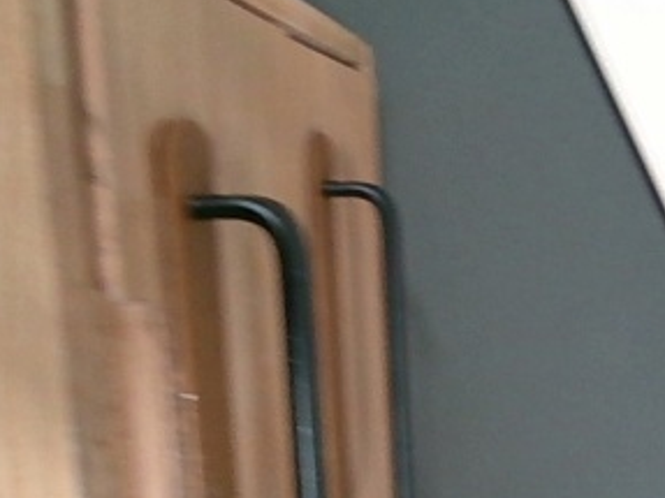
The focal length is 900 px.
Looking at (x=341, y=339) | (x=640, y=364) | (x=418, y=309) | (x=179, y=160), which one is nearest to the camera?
(x=179, y=160)

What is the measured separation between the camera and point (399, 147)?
529mm

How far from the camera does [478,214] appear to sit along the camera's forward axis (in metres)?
0.519

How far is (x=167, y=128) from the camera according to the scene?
25.9 cm

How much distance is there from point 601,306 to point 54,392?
364 mm

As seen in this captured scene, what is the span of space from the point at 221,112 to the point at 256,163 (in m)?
0.031

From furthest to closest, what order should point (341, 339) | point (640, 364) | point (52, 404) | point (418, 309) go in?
point (418, 309), point (640, 364), point (341, 339), point (52, 404)

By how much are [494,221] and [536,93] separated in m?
0.076

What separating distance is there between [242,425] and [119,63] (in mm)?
114

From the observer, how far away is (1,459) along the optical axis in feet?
0.716

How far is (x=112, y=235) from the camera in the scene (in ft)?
0.744

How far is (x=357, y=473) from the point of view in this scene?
43.6cm

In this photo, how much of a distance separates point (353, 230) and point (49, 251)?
24.6 cm

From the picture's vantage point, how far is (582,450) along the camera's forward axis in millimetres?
513

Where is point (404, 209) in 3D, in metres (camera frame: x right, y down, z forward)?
(0.043, -0.023, 0.532)

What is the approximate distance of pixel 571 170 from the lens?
1.646ft

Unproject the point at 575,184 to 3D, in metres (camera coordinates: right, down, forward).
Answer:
(0.139, -0.037, 0.501)

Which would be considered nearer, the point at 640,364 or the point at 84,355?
the point at 84,355

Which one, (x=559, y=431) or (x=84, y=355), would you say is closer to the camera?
(x=84, y=355)

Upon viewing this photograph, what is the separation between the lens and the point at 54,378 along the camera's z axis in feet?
0.695

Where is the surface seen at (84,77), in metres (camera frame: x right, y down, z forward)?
(-0.057, -0.040, 0.224)

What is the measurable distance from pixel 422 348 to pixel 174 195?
0.304 m

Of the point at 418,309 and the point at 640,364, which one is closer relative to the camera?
the point at 640,364
